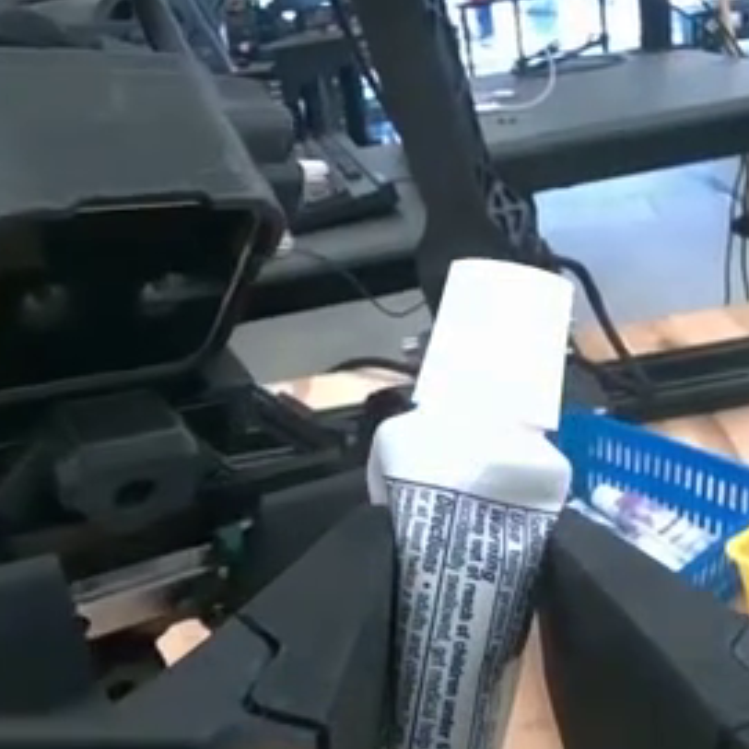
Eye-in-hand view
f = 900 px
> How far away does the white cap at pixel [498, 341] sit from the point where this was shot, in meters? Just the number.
0.11
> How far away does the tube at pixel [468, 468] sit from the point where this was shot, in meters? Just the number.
0.10
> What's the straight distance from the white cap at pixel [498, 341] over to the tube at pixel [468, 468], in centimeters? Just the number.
2
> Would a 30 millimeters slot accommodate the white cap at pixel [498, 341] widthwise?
Yes.
